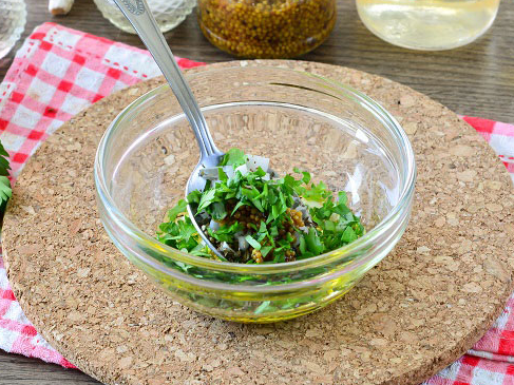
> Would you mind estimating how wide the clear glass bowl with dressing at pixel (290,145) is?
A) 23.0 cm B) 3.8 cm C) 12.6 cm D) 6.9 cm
C
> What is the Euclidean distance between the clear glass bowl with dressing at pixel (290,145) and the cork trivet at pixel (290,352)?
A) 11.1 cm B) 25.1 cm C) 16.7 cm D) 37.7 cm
A
